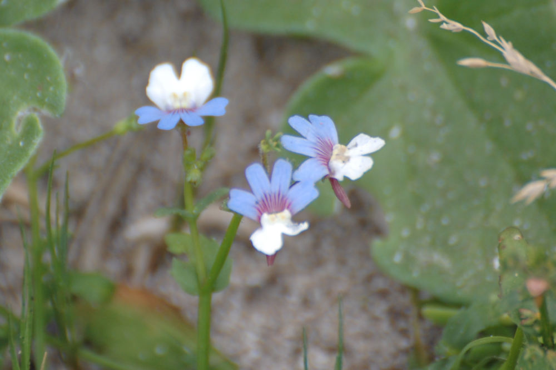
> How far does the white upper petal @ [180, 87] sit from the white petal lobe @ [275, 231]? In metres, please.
0.028
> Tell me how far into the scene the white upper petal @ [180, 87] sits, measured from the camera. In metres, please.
0.114
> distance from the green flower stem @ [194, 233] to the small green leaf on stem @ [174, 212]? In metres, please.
0.008
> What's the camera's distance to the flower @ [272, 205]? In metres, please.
0.105
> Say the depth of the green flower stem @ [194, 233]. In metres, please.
0.115
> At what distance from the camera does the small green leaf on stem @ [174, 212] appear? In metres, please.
0.108
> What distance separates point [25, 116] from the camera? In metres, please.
0.130
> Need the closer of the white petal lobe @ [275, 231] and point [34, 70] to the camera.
white petal lobe @ [275, 231]
